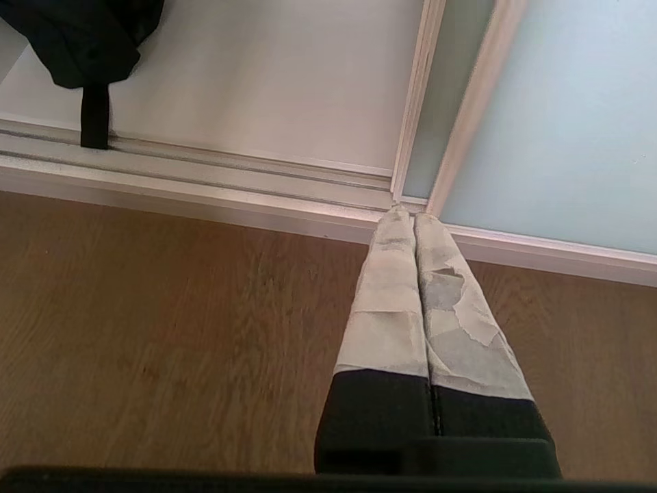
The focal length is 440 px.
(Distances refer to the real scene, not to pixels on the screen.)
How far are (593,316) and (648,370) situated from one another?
118 mm

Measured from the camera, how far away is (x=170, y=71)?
2.697 ft

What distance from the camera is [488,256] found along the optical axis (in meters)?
0.723

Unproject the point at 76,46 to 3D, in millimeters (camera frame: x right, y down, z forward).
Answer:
(-401, -321, 742)

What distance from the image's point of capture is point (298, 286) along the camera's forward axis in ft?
2.377

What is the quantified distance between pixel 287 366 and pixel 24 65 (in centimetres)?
70.9

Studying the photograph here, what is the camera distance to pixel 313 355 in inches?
26.62

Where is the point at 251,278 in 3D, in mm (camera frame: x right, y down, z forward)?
(-123, 52, 732)

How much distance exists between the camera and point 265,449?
62.1cm

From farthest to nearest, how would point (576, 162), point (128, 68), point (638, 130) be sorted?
point (128, 68) > point (576, 162) > point (638, 130)

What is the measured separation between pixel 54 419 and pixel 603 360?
83.0cm

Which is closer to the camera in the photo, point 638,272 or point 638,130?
point 638,130

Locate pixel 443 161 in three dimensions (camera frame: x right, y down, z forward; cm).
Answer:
(14.9, -10.8, 55.6)

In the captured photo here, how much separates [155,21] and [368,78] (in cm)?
40.8

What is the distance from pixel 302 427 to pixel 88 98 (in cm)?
64.9

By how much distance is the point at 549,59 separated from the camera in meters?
0.392

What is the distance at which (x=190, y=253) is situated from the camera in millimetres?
752

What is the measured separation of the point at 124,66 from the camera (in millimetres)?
793

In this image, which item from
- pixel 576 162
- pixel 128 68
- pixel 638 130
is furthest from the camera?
pixel 128 68

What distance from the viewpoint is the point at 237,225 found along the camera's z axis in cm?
77.3

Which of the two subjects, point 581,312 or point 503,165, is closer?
point 503,165

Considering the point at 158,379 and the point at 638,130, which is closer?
the point at 638,130

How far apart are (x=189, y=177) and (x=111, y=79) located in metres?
0.245
